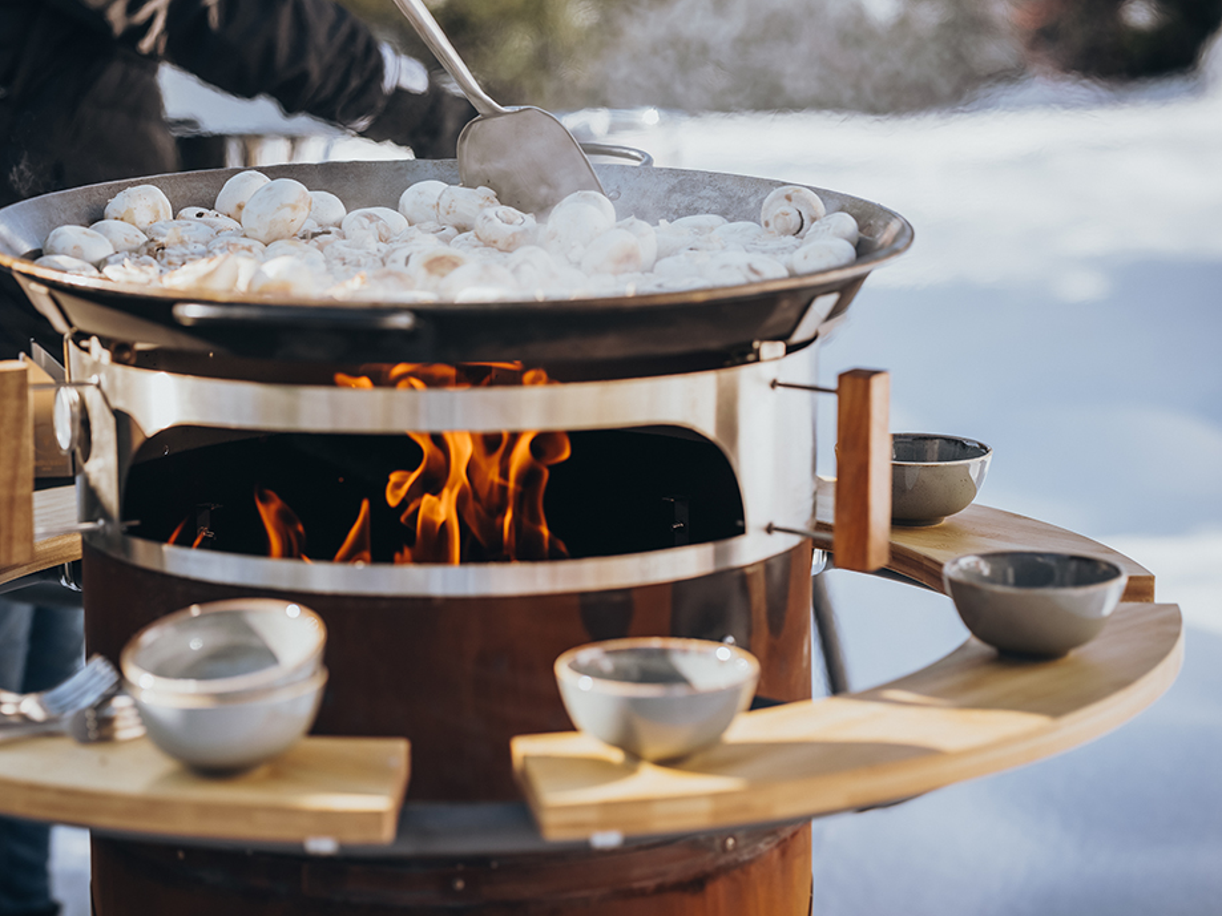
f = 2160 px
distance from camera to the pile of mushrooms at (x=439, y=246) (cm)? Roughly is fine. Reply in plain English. The z-distance from the camera to the pile of mushrooms at (x=439, y=246) is 178 centimeters.
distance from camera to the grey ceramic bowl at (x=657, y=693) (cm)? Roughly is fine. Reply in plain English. The z-distance from the camera to the grey ceramic bowl at (x=657, y=693) is 140 centimeters.
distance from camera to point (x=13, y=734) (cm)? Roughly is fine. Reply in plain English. The z-distance from the camera to point (x=13, y=734) is 150 centimeters.
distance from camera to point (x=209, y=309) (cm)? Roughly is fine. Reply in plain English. The z-distance from the camera to point (x=209, y=309) is 152 centimeters.
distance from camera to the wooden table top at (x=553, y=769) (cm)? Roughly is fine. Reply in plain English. The z-distance from the camera to the wooden table top at (x=553, y=769) is 144 centimeters.
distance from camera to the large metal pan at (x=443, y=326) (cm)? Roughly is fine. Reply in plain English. The z-distance from the camera to the large metal pan at (x=443, y=326) is 153 centimeters.
